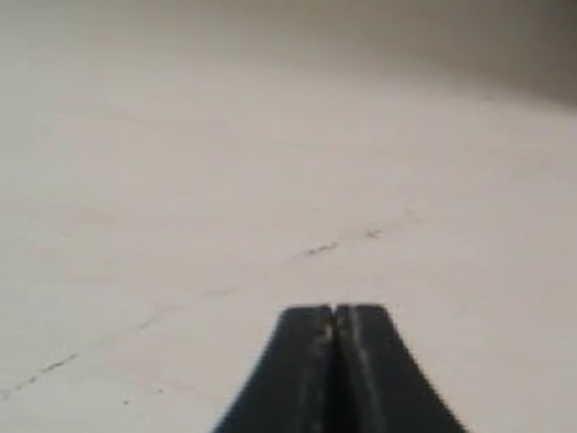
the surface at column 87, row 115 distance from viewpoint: 451 mm.
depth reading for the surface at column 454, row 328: 353 mm.
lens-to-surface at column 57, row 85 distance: 470 mm.
